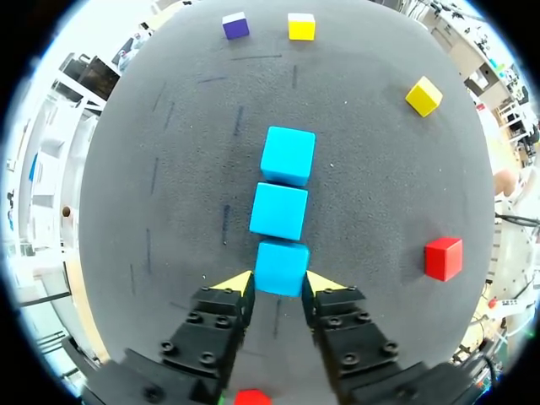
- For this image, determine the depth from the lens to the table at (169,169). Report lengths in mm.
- 140 mm
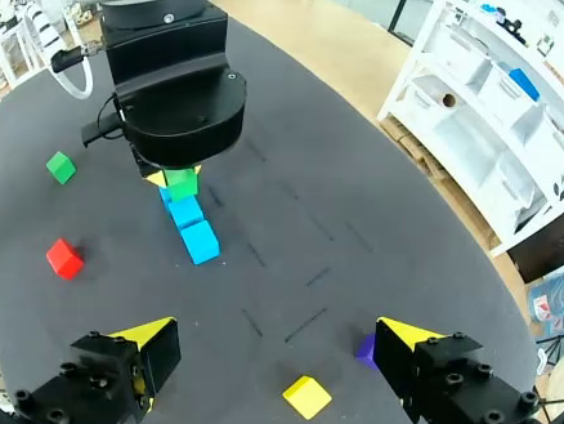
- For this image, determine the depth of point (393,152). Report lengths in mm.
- 403 mm
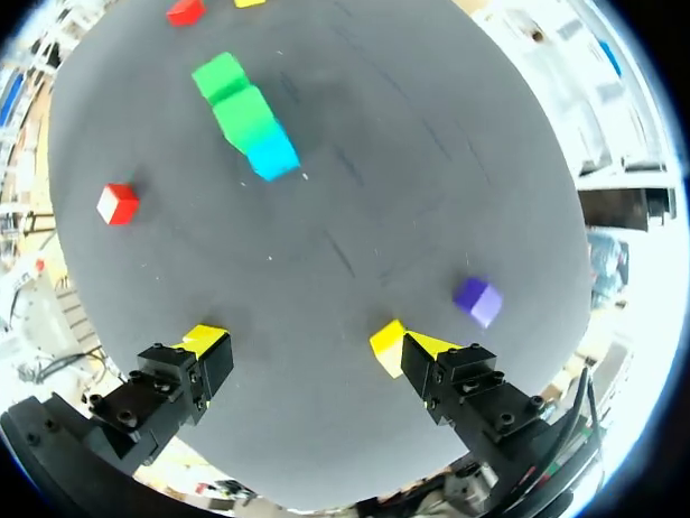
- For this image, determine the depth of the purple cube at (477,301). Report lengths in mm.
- 172 mm
